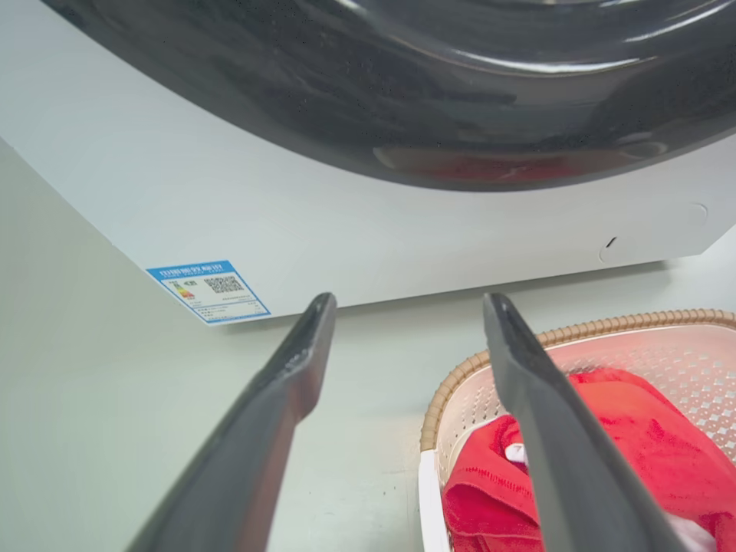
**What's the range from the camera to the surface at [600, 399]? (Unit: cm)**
27.5

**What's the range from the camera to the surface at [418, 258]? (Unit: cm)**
26.6

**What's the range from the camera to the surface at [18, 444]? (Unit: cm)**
40.7

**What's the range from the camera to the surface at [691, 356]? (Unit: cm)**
28.0

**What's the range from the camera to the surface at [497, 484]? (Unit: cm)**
24.1

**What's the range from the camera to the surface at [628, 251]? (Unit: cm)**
28.5

